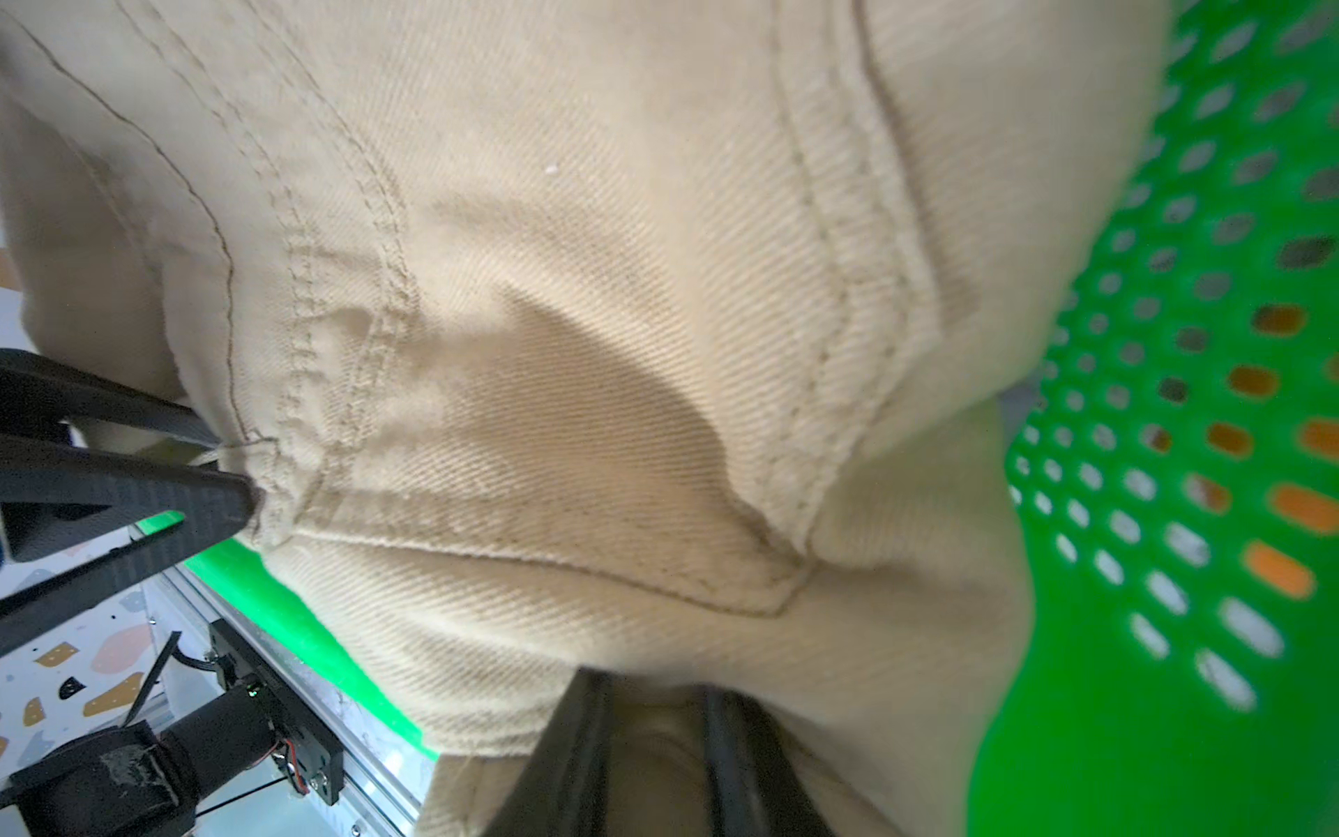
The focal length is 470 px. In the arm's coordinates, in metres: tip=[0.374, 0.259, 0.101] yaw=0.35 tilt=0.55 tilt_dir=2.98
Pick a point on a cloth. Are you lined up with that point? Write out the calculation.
Cloth: pixel (593, 291)
Going straight down, the gripper lands at: (664, 684)
Offset right in the image ~ -0.016 m
Offset up in the image ~ 0.073 m
Image right, in the arm's axes = (cos(yaw), sin(yaw)) = (cos(0.35), sin(0.35)) = (0.939, 0.343)
Image up, in the arm's axes = (-sin(yaw), cos(yaw)) = (-0.343, 0.939)
Move = offset right * image right + offset up * image up = -0.016 * (0.939, 0.343) + 0.073 * (-0.343, 0.939) = (-0.040, 0.063) m
Target = tip + move = (0.374, 0.259) + (-0.040, 0.063) = (0.334, 0.322) m
Distance to move = sqrt((-0.040)**2 + 0.063**2) = 0.075 m
Lined up (within 0.02 m)? 0.075 >= 0.02, so no
